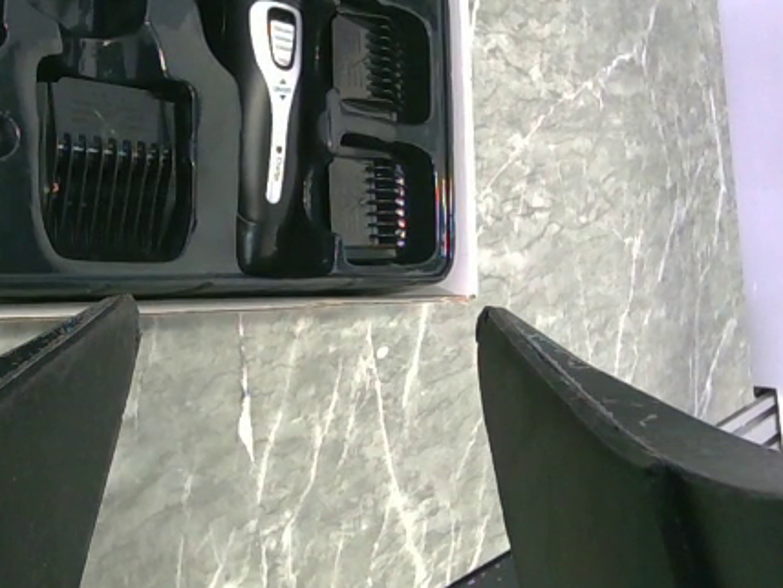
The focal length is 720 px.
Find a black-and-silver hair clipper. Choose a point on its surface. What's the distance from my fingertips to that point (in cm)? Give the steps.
Where the fingertips would meet: at (305, 319), depth ≈ 14.9 cm
Black-and-silver hair clipper: at (266, 22), depth ≈ 26.8 cm
Forward = object depth - fingertip depth = 26.8 - 14.9 = 11.9 cm
Right of the fingertips ≈ -2.0 cm
Down from the fingertips ≈ -9.7 cm
Total distance = √(forward² + right² + down²) = √(11.9² + (-2.0)² + (-9.7)²) = 15.5 cm
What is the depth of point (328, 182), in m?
0.291
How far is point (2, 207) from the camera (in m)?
0.201
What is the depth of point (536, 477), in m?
0.107
